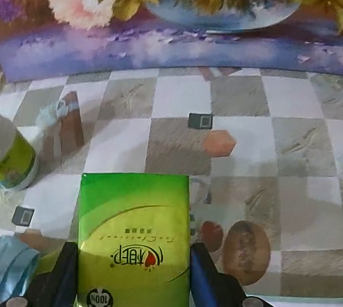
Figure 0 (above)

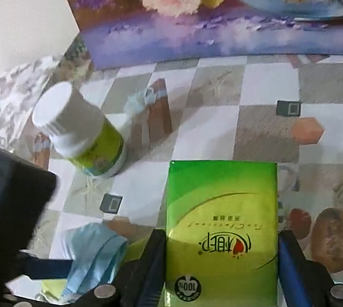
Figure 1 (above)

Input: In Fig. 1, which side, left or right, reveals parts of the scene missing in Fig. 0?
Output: Left.
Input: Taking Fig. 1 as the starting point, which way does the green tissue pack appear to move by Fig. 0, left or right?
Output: Left.
